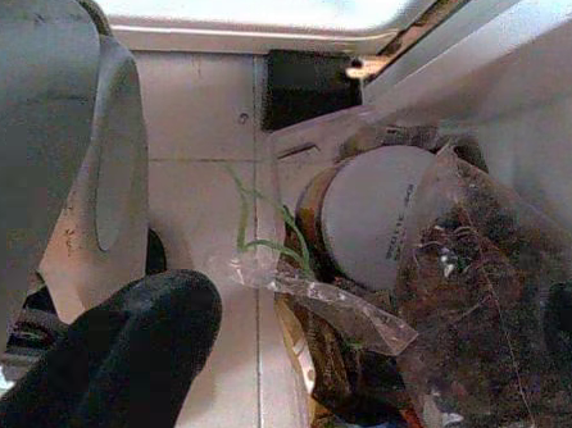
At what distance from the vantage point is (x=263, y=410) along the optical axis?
20.13 inches

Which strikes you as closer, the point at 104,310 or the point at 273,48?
the point at 104,310

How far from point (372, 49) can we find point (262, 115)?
11.4cm

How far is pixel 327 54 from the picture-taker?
1.535 ft

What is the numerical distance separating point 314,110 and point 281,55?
58 millimetres

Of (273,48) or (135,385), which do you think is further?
(273,48)

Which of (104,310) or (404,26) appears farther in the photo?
(404,26)

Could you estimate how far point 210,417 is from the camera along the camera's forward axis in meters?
0.500

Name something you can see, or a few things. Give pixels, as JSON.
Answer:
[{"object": "white-lid jar", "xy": [372, 212]}]

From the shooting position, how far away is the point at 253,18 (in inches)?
17.17

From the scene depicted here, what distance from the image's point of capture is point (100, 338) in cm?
7.1

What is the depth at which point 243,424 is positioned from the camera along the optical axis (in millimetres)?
505

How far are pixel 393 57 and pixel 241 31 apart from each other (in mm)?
128

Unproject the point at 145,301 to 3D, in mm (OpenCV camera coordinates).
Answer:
(-21, 14, 79)

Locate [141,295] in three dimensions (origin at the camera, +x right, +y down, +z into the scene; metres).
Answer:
(-0.022, 0.013, 0.082)

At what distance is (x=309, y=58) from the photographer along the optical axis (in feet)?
1.532

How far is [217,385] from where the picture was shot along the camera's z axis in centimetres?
49.7
